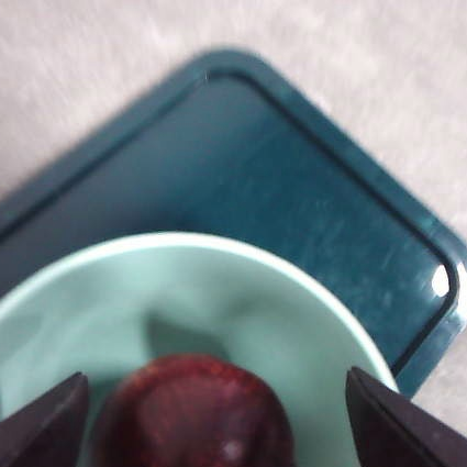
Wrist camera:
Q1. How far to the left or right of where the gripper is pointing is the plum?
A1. Maybe 0.7 cm to the left.

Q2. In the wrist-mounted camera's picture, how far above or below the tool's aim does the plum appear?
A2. Should be 1.0 cm down.

